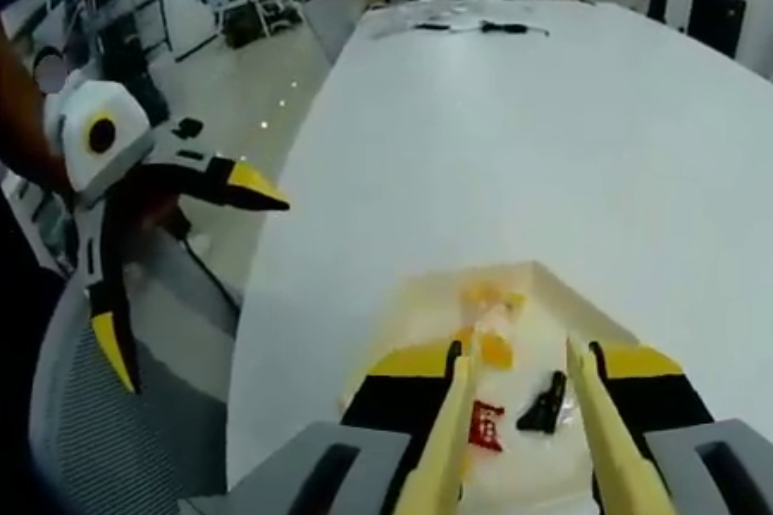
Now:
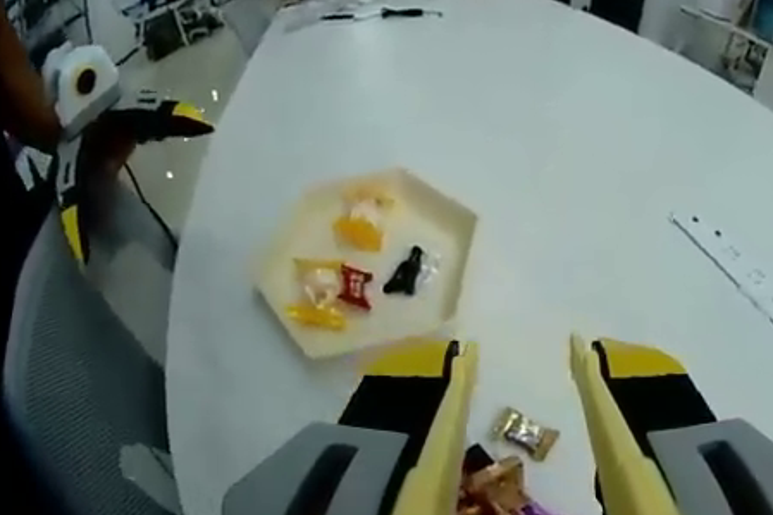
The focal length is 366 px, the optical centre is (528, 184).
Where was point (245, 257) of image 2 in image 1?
[325, 350]
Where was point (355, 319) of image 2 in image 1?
[485, 465]
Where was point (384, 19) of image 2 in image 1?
[483, 34]
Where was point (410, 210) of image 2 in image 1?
[545, 314]
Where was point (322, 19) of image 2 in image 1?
[414, 28]
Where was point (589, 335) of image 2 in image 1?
hidden
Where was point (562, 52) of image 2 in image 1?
[684, 90]
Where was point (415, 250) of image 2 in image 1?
[557, 379]
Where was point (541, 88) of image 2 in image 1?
[673, 139]
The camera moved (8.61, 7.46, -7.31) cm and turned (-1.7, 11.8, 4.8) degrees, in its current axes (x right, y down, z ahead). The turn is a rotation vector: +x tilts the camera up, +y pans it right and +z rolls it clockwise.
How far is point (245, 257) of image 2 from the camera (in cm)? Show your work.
Match in image 1: (325, 350)
Lens distortion: too large to triangulate
Estimated depth ≈ 29.1 cm
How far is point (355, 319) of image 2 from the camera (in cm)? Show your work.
Match in image 1: (485, 465)
Lens distortion: too large to triangulate
Estimated depth ≈ 26.3 cm
